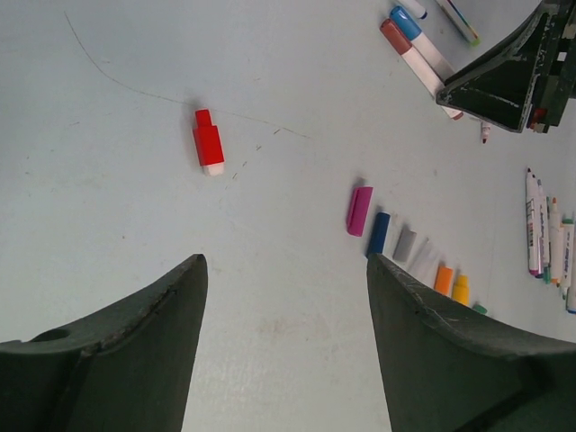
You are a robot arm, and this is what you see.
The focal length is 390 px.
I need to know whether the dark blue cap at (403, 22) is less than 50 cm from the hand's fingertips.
Yes.

